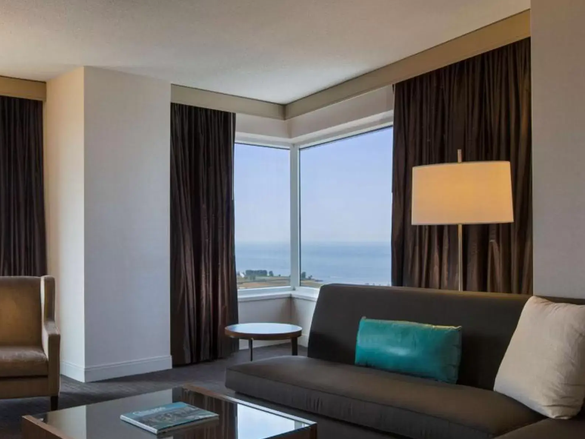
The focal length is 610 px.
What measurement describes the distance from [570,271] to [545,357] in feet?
2.78

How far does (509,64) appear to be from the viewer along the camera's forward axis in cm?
435

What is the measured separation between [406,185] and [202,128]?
6.43 feet

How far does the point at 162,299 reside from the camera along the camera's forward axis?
5.20 metres

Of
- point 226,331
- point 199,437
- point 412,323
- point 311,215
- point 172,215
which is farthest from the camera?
point 311,215

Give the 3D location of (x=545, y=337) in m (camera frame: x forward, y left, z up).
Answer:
(2.59, -0.99, -0.47)

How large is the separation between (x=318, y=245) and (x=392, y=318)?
3.04 metres

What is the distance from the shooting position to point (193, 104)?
567 cm

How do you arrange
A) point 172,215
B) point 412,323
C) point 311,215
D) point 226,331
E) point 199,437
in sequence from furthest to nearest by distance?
point 311,215
point 172,215
point 226,331
point 412,323
point 199,437

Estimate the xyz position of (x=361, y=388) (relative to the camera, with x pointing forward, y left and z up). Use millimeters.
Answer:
(2857, -307, -775)

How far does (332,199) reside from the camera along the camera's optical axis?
6.29 metres

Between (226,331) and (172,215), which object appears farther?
(172,215)

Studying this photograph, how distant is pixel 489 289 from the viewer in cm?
440

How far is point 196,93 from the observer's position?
5.70 m

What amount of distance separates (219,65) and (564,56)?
101 inches

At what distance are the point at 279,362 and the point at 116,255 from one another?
2.03 m

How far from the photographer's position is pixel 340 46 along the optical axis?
182 inches

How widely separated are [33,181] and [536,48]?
154 inches

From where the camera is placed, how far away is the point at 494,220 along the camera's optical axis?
11.0ft

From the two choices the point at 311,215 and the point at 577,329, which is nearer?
the point at 577,329

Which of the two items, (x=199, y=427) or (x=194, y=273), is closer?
(x=199, y=427)

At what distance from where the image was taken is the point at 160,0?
3587mm

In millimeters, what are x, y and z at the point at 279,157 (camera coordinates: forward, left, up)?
(6724, 165, 669)
